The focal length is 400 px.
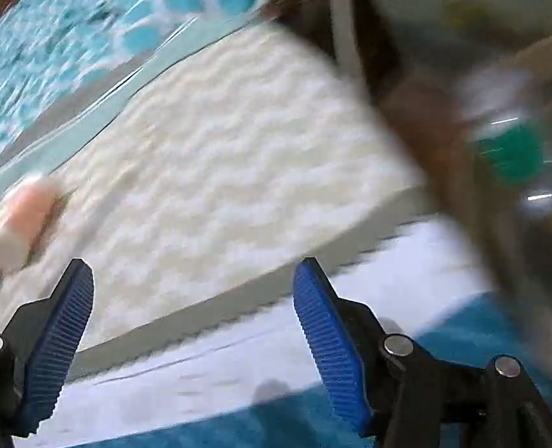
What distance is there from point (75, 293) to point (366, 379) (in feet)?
0.246

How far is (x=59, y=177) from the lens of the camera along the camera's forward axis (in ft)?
1.267

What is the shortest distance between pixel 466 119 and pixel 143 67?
0.398 metres

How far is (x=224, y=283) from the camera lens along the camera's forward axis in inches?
7.80

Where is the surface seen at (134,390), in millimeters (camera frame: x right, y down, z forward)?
(-66, 86, 179)

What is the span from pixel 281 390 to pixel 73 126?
17.40 inches

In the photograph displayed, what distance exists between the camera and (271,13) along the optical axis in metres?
0.460

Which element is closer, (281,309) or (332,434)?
(332,434)

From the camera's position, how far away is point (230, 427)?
5.87 inches

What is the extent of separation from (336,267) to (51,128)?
467mm

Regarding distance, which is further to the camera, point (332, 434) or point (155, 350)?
point (155, 350)

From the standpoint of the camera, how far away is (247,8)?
0.514 m

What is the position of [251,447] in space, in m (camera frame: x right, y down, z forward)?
(-0.005, 0.089, 0.140)

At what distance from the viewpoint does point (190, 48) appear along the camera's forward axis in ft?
1.267

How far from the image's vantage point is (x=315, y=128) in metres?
0.238

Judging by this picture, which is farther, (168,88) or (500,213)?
(168,88)

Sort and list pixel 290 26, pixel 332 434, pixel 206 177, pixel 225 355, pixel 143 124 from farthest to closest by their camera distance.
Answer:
1. pixel 290 26
2. pixel 143 124
3. pixel 206 177
4. pixel 225 355
5. pixel 332 434

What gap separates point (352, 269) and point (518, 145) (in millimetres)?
98

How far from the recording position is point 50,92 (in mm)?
701

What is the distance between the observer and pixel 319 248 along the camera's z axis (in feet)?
0.605

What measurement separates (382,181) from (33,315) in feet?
0.513

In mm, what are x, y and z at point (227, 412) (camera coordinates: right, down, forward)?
(-17, 80, 154)

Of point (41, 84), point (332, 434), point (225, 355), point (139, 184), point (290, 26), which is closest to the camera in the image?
point (332, 434)
